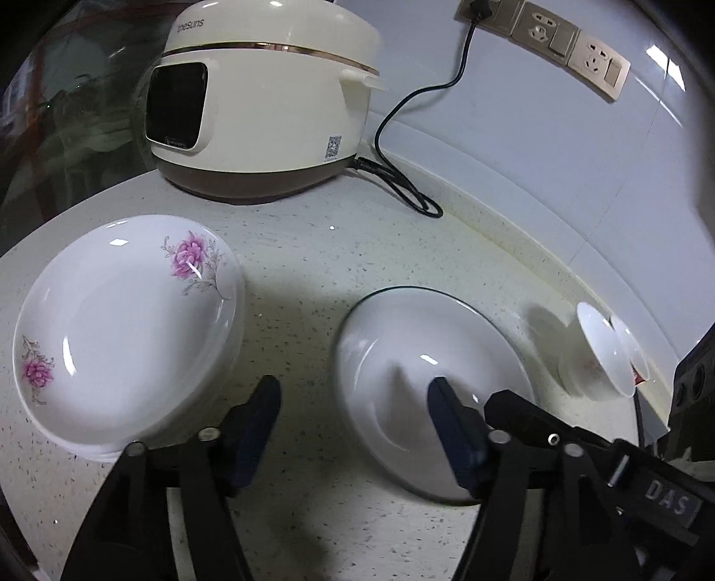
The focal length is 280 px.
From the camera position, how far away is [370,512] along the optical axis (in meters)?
0.12

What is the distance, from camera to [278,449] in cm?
12.7

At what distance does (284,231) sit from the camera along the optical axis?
245mm

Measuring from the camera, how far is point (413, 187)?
37.8 centimetres

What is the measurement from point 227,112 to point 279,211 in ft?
0.39

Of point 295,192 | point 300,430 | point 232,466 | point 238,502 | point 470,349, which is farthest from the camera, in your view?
point 295,192

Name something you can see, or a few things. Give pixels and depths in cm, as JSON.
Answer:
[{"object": "speckled cream stone counter", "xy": [313, 251], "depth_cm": 23.8}]

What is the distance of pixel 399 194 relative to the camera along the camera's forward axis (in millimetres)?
367

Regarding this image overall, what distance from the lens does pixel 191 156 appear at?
0.19 meters

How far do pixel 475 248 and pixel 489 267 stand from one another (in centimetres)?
3.9

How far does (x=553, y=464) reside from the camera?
57mm

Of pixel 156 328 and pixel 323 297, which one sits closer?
pixel 156 328

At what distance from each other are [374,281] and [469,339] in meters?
0.10

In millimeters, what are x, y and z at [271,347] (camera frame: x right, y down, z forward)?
(-49, 25, 165)

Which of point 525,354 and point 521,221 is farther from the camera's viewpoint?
point 521,221

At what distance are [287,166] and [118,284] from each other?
7.05 inches

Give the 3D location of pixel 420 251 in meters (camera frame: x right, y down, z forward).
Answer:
(0.075, -0.062, 0.294)

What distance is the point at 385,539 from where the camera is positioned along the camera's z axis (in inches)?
4.17
